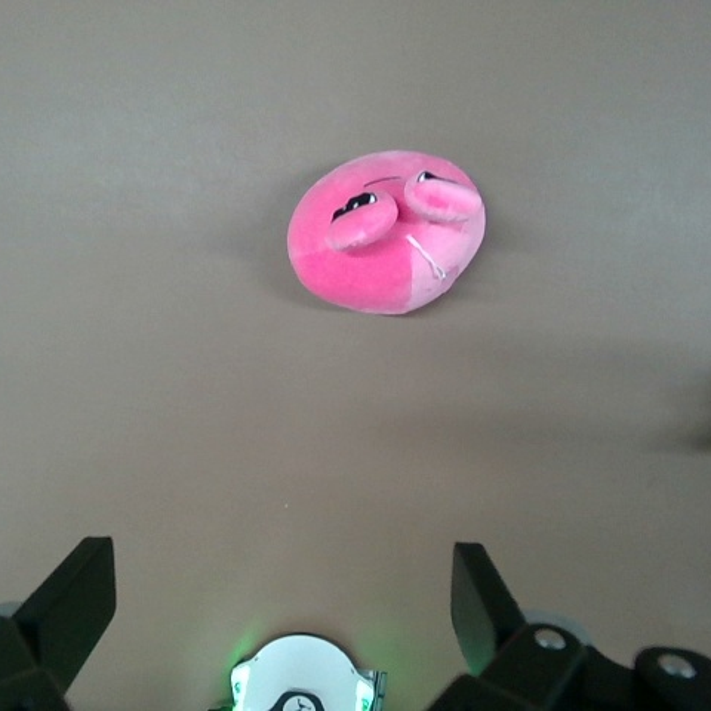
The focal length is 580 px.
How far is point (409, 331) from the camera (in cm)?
63.3
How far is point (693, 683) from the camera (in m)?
0.09
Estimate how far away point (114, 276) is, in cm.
64.2
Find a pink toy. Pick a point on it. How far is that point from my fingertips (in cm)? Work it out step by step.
Where the fingertips would meet: pixel (284, 578), depth ≈ 16.4 cm
Pink toy: pixel (385, 230), depth ≈ 44.7 cm
Forward = object depth − fingertip depth = 44.7 − 16.4 = 28.3 cm
Right of the fingertips ≈ 6.2 cm
Down from the fingertips ≈ -16.5 cm
Straight-line distance = √(forward² + right² + down²) = √(28.3² + 6.2² + (-16.5)²) = 33.3 cm
